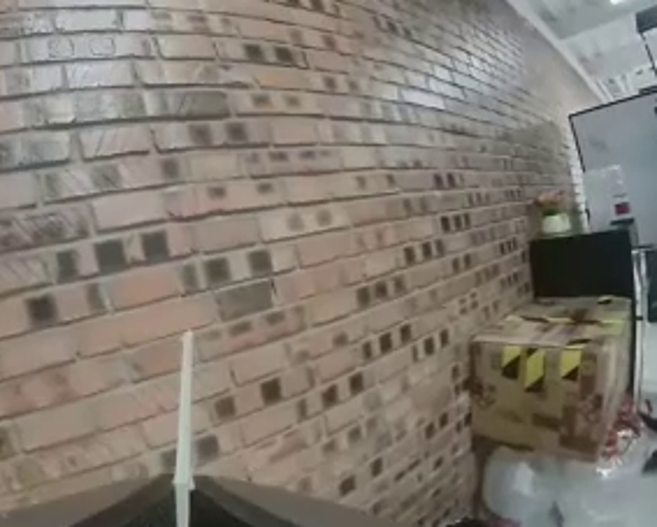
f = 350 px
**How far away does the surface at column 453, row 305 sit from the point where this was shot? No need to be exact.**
1.07 meters

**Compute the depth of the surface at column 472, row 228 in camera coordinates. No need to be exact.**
1.19 meters

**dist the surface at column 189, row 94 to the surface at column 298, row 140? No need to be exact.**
0.24 meters

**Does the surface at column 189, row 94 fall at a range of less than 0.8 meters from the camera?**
yes

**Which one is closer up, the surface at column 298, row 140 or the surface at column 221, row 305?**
the surface at column 221, row 305

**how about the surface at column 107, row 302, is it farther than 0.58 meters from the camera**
no

